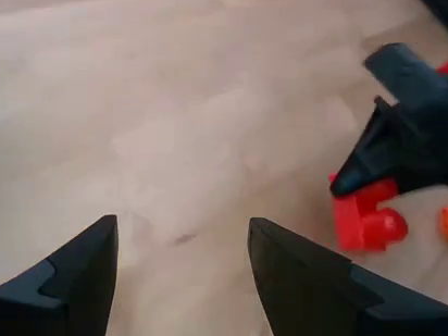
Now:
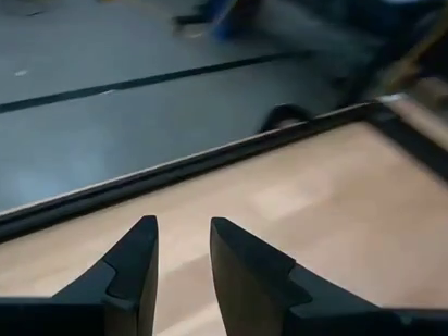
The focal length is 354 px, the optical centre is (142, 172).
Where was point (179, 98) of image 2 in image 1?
out of view
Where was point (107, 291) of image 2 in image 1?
on the gripper
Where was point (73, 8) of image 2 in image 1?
out of view
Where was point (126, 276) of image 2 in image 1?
on the gripper
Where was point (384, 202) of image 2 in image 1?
out of view
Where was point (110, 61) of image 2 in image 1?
out of view
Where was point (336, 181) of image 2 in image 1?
out of view
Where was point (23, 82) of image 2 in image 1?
out of view
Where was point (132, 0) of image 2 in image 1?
out of view
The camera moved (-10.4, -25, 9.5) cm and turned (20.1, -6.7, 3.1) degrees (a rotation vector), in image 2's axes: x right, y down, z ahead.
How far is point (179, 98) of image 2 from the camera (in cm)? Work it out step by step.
Match in image 1: out of view, so can't triangulate
Estimated depth ≈ 225.3 cm
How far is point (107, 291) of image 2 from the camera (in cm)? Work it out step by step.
Match in image 1: it moves with the camera, so can't triangulate
Estimated depth ≈ 6.2 cm
